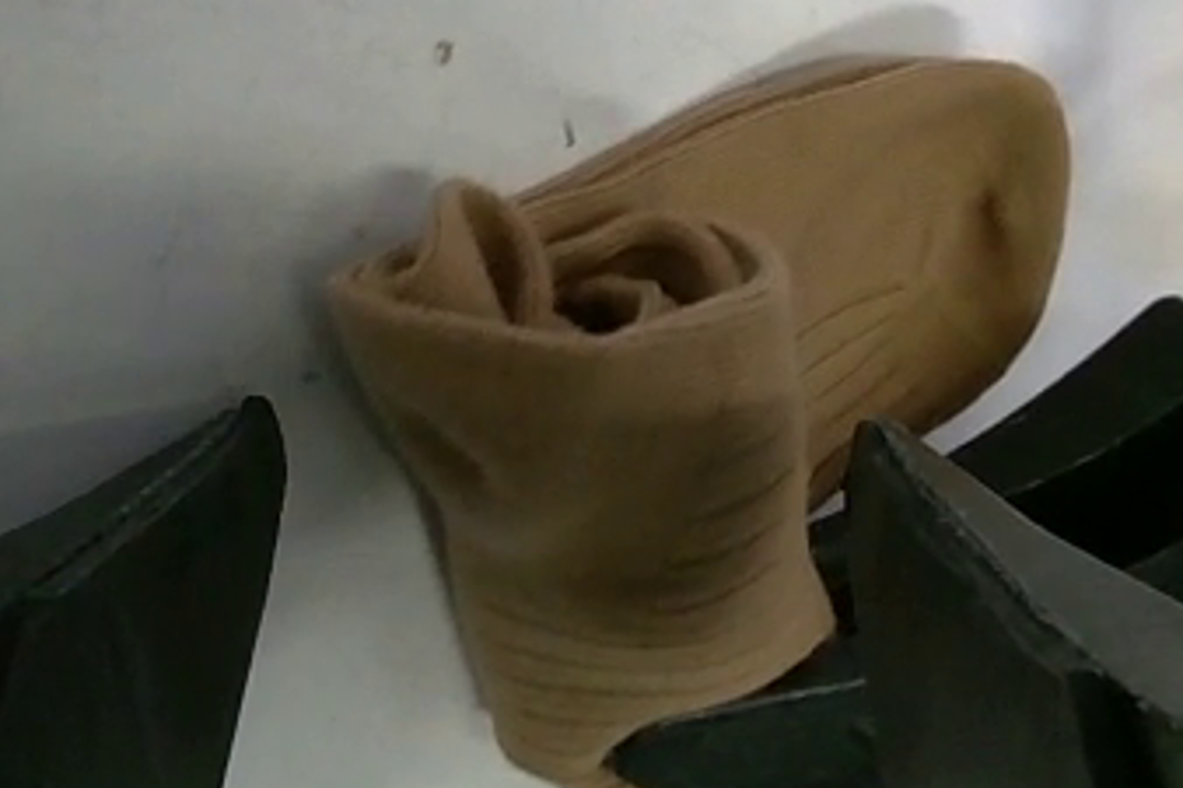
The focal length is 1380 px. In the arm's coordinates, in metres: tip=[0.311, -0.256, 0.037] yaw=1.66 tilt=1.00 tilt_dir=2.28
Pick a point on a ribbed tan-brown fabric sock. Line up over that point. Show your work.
Ribbed tan-brown fabric sock: pixel (589, 394)
Going straight down, the gripper lands at: (556, 445)
Offset right in the picture ≈ 0.001 m
Offset up in the picture ≈ 0.007 m
Picture right, in the arm's axes = (cos(yaw), sin(yaw)) = (cos(1.66), sin(1.66)) = (-0.089, 0.996)
Picture up, in the arm's axes = (-sin(yaw), cos(yaw)) = (-0.996, -0.089)
Move = offset right × picture right + offset up × picture up = 0.001 × (-0.089, 0.996) + 0.007 × (-0.996, -0.089) = (-0.007, 0.000) m
Target = tip + move = (0.311, -0.256) + (-0.007, 0.000) = (0.304, -0.256) m
Distance to move = √((-0.007)² + 0.000²) = 0.007 m
Already lined up (within 0.02 m)? 0.007 < 0.02, so yes
